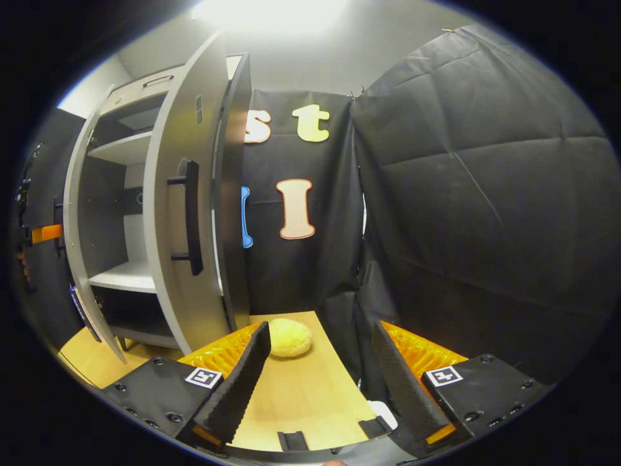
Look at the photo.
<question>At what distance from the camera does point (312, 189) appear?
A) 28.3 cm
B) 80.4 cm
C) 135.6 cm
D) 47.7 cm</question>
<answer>B</answer>
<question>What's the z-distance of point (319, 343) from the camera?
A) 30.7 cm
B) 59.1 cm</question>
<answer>B</answer>
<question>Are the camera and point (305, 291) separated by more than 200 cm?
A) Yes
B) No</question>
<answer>B</answer>
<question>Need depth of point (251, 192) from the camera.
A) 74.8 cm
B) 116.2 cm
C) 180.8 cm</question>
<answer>A</answer>
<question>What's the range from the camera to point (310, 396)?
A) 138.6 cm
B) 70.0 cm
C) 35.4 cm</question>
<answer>C</answer>
